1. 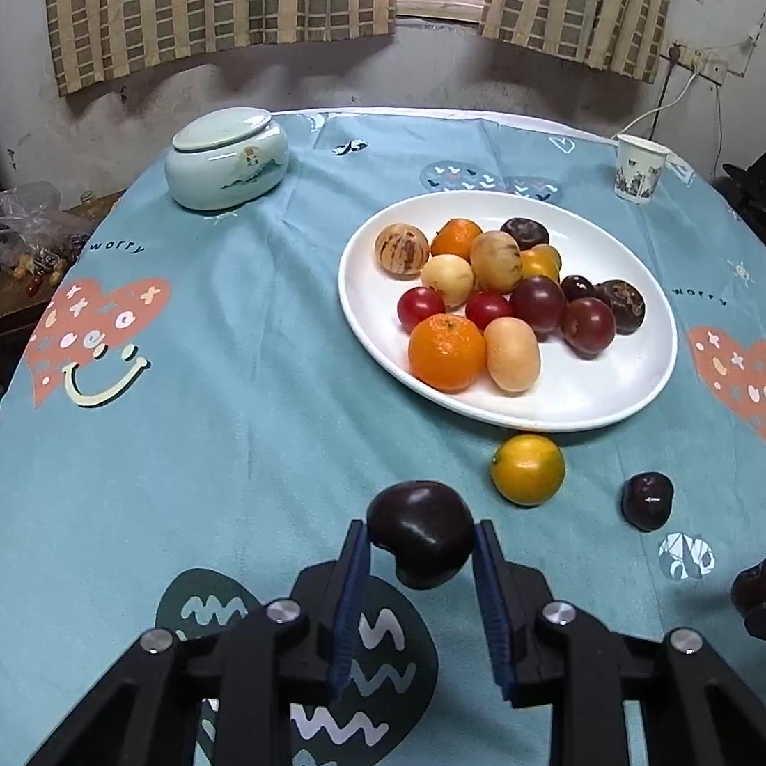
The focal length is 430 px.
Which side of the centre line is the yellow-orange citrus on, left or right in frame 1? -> Right
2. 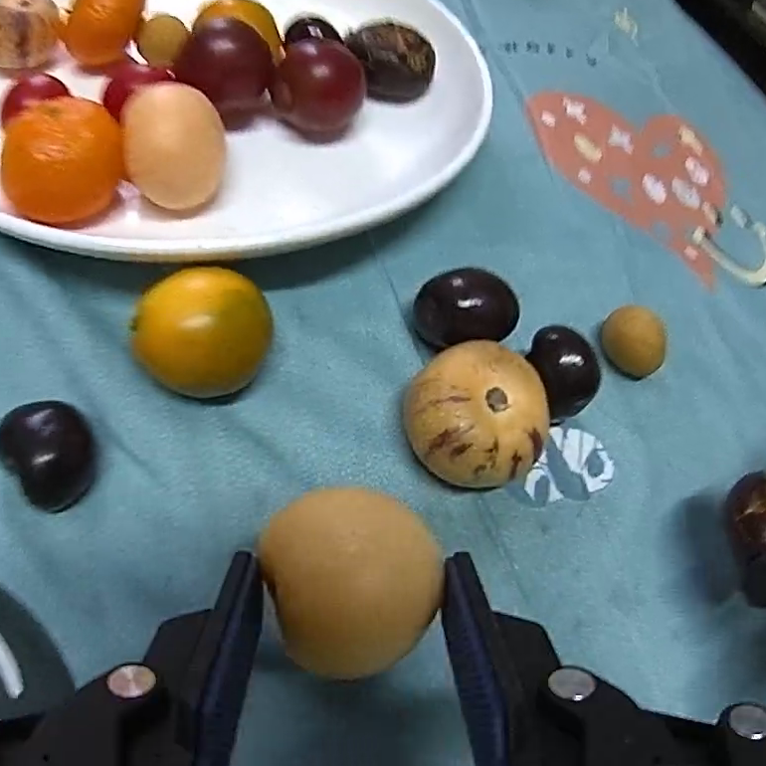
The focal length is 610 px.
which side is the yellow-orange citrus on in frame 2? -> Left
